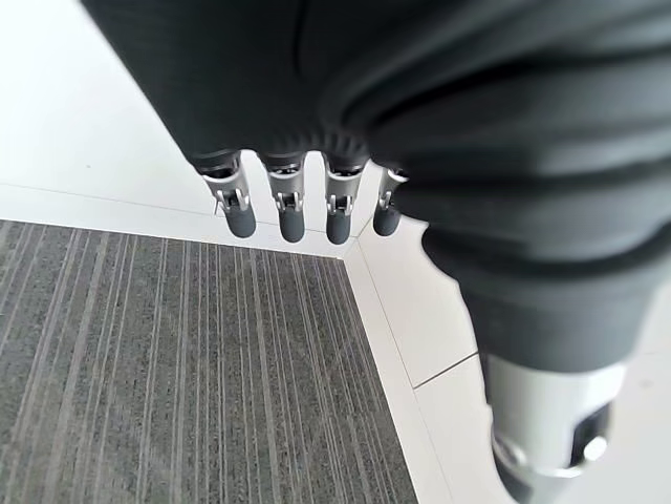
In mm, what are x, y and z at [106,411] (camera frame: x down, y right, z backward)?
(211, -361, -500)

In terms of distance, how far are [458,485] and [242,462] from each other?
13.91 inches

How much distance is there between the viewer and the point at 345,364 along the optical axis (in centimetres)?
72.6

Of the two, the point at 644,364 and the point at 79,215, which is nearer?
the point at 644,364

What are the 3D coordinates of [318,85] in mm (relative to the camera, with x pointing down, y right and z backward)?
(-35, -4, -61)

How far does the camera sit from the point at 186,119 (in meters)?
0.077

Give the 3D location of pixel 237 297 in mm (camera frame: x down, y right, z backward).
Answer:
(54, -232, -724)

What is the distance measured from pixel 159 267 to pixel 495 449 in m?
0.751

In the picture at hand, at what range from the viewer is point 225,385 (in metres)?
0.595

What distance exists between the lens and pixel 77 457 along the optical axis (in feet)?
1.486

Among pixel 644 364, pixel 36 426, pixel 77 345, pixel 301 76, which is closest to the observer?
pixel 301 76

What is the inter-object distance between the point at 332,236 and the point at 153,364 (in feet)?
1.769

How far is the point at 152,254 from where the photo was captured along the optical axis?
0.705m

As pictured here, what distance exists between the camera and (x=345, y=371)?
71.7 cm

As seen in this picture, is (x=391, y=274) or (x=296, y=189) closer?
(x=296, y=189)

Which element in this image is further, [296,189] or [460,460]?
[460,460]

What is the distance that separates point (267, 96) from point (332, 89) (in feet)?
0.052

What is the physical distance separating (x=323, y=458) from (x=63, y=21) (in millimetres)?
768

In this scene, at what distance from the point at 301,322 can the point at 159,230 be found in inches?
14.99

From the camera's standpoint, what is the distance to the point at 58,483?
0.428 meters

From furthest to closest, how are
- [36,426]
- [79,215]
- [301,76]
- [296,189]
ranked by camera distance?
1. [79,215]
2. [36,426]
3. [296,189]
4. [301,76]

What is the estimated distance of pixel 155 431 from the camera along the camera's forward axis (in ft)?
1.677

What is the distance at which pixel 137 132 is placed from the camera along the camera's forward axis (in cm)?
55.8
